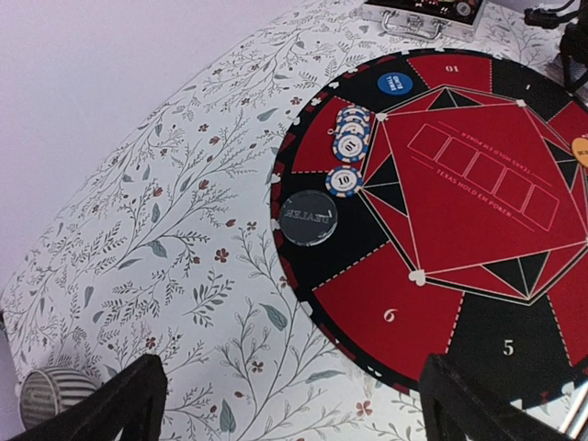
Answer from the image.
**Question:** Is it false that the blue disc located at (x=395, y=83) sits left of the photo's centre? Return JSON.
**Answer:** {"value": "yes"}

**Question:** If only the chip located at (x=344, y=183) can be moved, which way, right or left, should it go in the camera image to line up with the gripper? Return JSON.
**Answer:** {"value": "left"}

